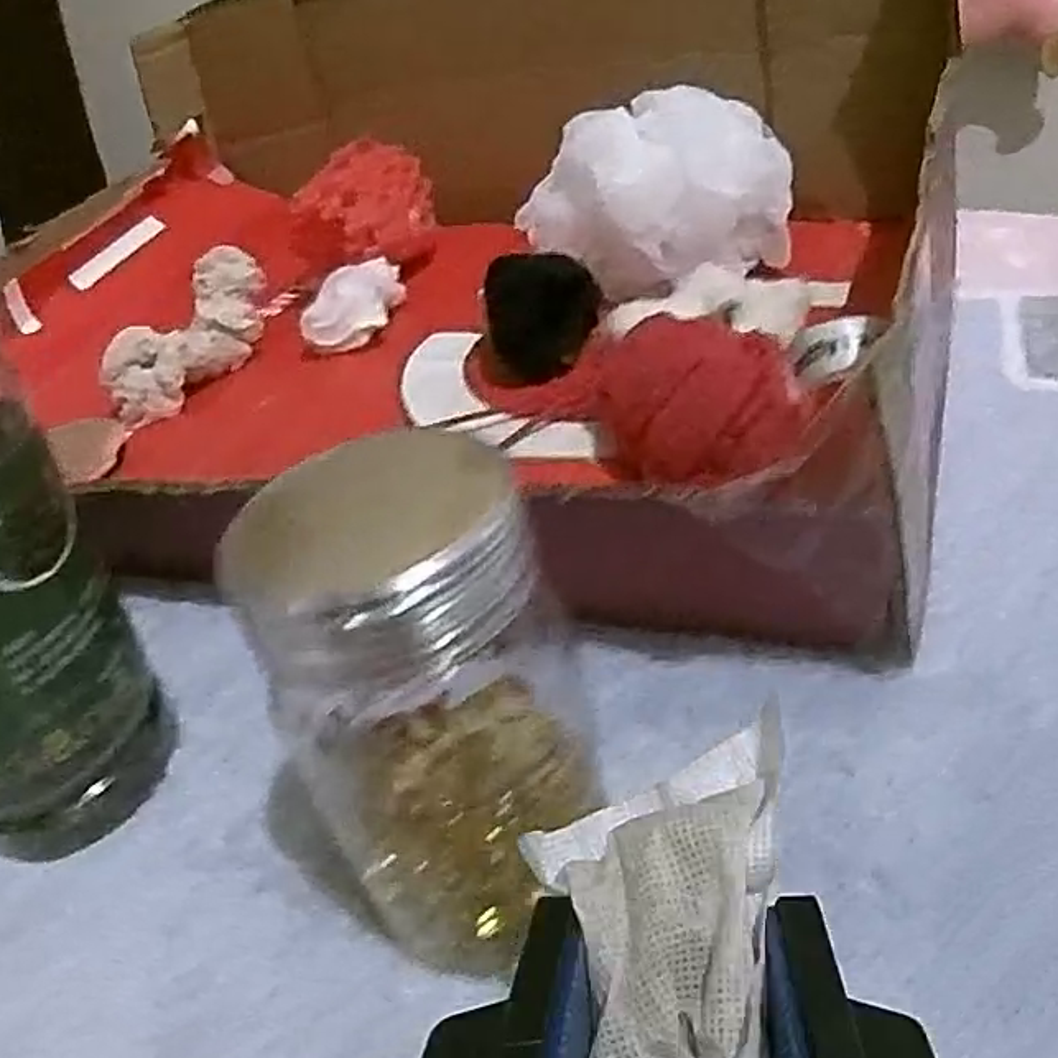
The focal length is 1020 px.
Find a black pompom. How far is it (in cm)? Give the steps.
Pixel: (543, 301)
Opposite edges: (487, 320), (599, 320)
Apparent span = 599 - 487 = 112 px
Physical span ≈ 3.4 cm
Distance = focal length · physical span / apparent span = 1020 · 3.4 / 112 = 31.0 cm
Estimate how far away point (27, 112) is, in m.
1.196
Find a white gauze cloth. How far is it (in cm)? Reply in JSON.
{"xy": [672, 872], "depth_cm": 12.0}
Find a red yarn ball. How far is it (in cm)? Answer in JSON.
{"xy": [690, 397], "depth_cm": 22.3}
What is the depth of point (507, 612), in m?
0.124
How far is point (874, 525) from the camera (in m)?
0.171
